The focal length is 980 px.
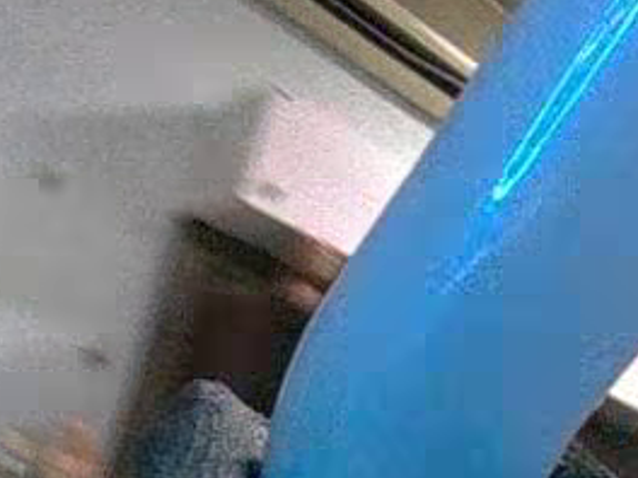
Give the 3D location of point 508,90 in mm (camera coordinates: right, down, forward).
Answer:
(14, -11, 74)

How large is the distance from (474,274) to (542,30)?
0.063 feet

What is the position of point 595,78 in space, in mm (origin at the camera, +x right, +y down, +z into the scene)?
(19, -11, 70)

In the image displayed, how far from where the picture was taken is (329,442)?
0.233 ft

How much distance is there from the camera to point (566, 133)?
70mm

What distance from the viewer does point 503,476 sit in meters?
0.069

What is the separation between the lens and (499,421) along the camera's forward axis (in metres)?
0.069

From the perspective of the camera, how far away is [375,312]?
0.073 meters

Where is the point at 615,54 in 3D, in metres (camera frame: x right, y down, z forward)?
(0.020, -0.012, 0.070)

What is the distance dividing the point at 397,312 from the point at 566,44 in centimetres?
2.2

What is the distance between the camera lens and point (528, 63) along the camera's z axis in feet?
0.243

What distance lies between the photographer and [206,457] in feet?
0.255

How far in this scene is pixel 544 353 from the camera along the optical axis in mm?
70

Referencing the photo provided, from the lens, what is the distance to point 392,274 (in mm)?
74
